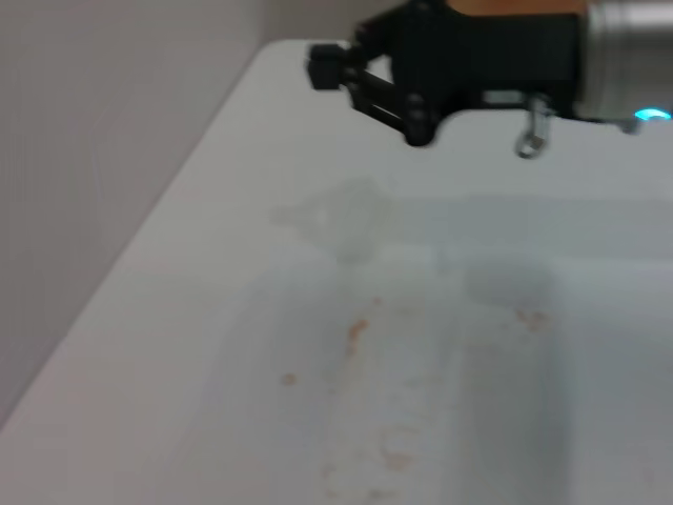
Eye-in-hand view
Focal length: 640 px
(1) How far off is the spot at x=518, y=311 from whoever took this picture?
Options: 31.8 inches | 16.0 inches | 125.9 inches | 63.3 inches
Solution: 16.0 inches
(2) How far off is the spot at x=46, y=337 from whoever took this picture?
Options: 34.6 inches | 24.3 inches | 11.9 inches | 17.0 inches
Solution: 17.0 inches
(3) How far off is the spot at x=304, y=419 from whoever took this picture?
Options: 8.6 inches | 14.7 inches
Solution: 14.7 inches
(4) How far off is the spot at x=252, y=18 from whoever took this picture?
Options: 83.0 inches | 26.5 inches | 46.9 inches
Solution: 26.5 inches
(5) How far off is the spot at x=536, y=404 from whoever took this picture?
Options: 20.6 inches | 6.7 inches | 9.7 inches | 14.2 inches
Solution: 14.2 inches
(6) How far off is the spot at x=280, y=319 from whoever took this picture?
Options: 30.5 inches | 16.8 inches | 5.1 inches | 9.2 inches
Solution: 16.8 inches
